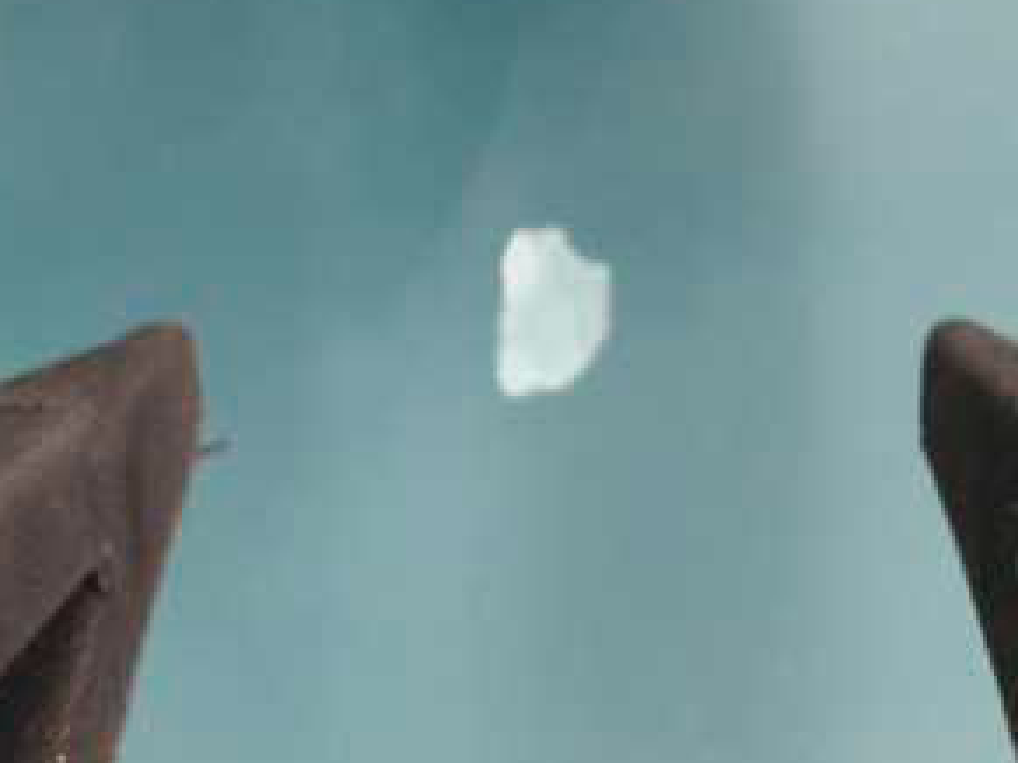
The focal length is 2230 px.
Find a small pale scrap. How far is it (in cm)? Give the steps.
Position in the image: (554, 316)
Edge pixels: (554, 229), (554, 390)
Apparent span = 390 - 229 = 161 px
Real span ~ 1.8 cm
Distance = focal length * real span / apparent span = 2230 * 1.8 / 161 = 24.9 cm
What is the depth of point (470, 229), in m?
0.243
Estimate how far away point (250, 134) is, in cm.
24.4
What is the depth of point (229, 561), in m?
0.239
